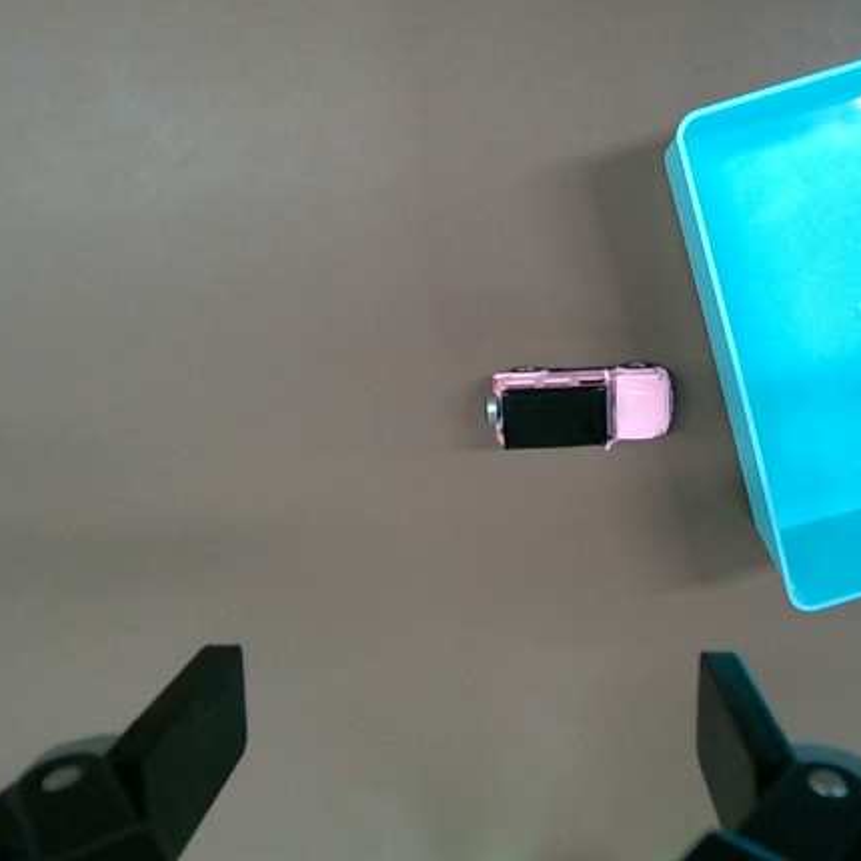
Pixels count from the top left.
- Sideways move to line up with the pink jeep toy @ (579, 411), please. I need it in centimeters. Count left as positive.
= -4.8
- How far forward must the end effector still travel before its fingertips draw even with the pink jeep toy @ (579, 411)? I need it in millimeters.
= 368
